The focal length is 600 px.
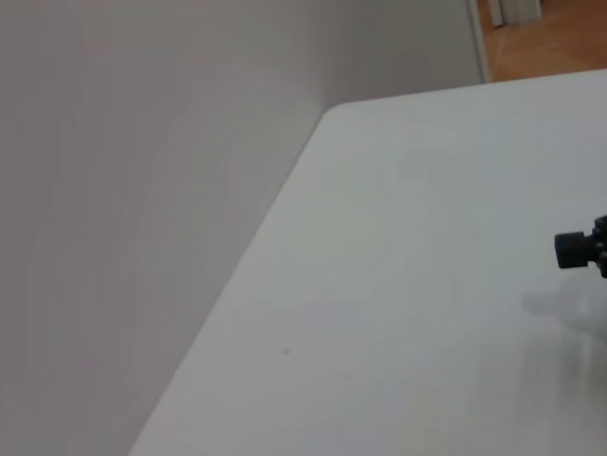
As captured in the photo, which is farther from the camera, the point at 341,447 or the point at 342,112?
the point at 342,112

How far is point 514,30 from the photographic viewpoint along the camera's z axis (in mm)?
2498

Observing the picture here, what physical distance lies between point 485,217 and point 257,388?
0.862 feet

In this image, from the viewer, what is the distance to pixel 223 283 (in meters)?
0.634

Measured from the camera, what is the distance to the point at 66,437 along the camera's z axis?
458 millimetres

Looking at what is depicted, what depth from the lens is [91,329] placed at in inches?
18.66

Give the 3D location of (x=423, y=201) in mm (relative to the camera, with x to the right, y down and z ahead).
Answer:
(123, -27, 619)

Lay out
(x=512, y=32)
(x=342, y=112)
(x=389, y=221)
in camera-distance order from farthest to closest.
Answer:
(x=512, y=32) → (x=342, y=112) → (x=389, y=221)

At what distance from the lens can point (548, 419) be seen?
411 millimetres

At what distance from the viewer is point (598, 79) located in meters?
0.656

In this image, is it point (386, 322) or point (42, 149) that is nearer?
point (42, 149)

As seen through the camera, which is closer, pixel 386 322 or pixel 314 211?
pixel 386 322

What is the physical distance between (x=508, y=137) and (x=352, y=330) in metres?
0.277

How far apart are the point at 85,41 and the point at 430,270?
347mm

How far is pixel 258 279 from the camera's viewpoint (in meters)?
0.626

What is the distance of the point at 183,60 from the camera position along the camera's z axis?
0.575m

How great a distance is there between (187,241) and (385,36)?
0.608m

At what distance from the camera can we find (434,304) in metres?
0.518

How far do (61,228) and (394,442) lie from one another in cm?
28.9

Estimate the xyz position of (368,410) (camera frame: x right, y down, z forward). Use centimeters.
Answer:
(5.0, 14.0, 46.7)

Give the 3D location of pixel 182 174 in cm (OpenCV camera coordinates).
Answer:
(-11.6, -5.1, 57.6)

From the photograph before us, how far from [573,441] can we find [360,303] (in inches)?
8.23

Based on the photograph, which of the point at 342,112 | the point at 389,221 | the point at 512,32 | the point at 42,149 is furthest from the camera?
the point at 512,32
